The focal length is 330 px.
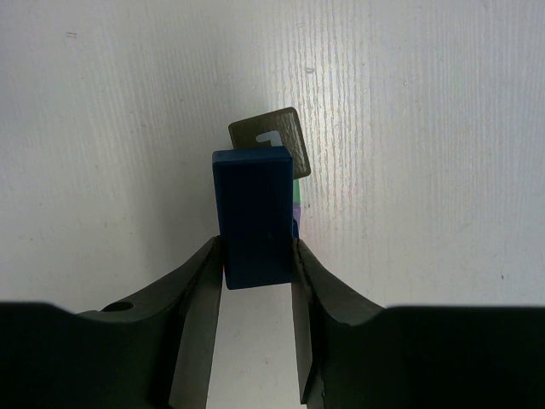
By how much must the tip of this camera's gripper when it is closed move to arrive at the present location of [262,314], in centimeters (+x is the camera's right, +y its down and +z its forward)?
(-0.1, 6.3, 10.4)

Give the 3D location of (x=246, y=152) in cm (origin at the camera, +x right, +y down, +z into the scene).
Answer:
(-1.0, -2.2, 12.9)

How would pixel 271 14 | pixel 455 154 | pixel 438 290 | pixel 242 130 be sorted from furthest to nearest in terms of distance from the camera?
pixel 438 290 > pixel 455 154 > pixel 271 14 > pixel 242 130

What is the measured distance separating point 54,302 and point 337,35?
27.7 centimetres

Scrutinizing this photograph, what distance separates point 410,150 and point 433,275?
0.315 ft

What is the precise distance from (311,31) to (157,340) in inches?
8.16

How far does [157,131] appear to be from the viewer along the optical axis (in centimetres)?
22.3

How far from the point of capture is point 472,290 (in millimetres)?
251

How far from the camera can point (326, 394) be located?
72 mm

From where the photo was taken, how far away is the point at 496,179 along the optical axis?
23.3 cm

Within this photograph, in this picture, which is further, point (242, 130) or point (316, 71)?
point (316, 71)

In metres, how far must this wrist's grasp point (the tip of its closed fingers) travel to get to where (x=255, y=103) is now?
0.112

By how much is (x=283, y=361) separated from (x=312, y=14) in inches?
9.84

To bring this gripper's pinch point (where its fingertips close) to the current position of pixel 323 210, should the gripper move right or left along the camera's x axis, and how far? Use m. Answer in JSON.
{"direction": "right", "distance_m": 0.042}

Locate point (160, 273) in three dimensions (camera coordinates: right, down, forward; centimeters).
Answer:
(-8.3, 4.7, 24.5)

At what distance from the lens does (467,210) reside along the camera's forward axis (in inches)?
9.35

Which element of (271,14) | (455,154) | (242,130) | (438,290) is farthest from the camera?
(438,290)

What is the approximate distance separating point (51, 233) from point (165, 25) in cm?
16.4

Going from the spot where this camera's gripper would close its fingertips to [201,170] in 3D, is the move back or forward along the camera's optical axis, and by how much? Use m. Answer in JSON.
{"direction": "forward", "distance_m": 0.080}

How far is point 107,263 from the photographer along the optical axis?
0.243 meters

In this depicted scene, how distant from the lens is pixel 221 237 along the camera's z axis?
5.41 inches

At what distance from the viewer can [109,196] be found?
23.2cm

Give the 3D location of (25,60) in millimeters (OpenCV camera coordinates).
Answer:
(-159, -96, 212)

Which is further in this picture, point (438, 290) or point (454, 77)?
point (438, 290)

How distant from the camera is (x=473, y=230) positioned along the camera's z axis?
24.1cm

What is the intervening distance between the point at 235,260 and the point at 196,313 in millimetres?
48

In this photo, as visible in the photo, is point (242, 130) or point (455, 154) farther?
point (455, 154)
